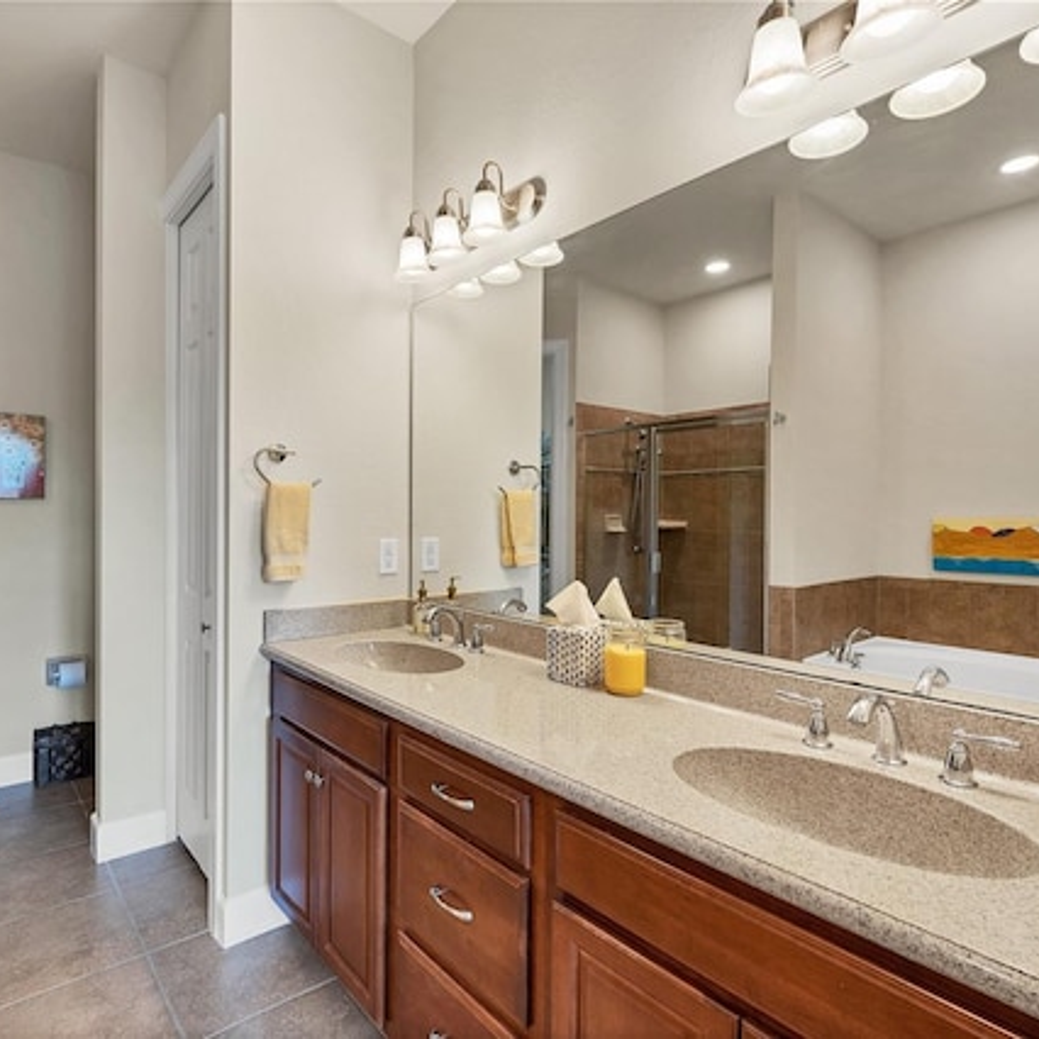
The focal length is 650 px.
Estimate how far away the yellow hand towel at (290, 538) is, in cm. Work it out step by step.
Edge pixels: (289, 482), (281, 582)
Actual span ≈ 31.2 cm
Span in pixels = sqrt((289 - 281)^2 + (582 - 482)^2) = 100 px
Distance = focal length * actual span / span in pixels = 650 * 31.2 / 100 = 202.8 cm
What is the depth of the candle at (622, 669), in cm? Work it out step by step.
Edge pixels: (623, 642), (623, 697)
Actual span ≈ 12.6 cm
Span in pixels = 697 - 642 = 55 px
Distance = focal length * actual span / span in pixels = 650 * 12.6 / 55 = 148.9 cm
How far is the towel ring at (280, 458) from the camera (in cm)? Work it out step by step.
Edge pixels: (256, 474), (320, 479)
Actual span ≈ 20.3 cm
Span in pixels = sqrt((320 - 256)^2 + (479 - 474)^2) = 64 px
Distance = focal length * actual span / span in pixels = 650 * 20.3 / 64 = 206.2 cm
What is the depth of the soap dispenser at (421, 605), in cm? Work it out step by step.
Edge pixels: (420, 579), (419, 632)
Actual span ≈ 18.5 cm
Span in pixels = sqrt((420 - 419)^2 + (632 - 579)^2) = 53 px
Distance = focal length * actual span / span in pixels = 650 * 18.5 / 53 = 226.9 cm
